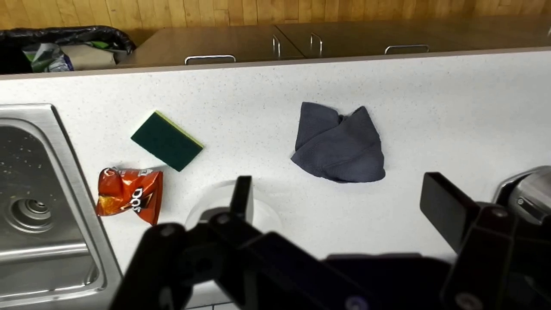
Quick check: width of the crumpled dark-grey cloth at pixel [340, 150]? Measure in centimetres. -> Close to 17.1 centimetres.
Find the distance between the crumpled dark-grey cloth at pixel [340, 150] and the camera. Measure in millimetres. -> Estimated at 620 millimetres.
